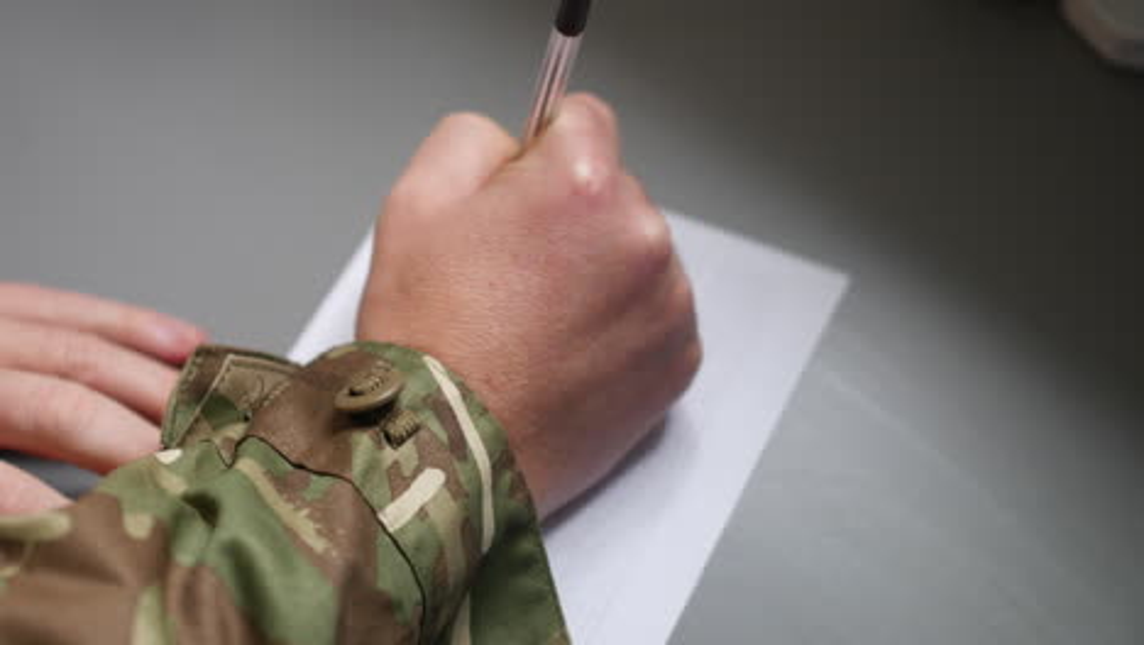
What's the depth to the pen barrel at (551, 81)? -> 41.2cm
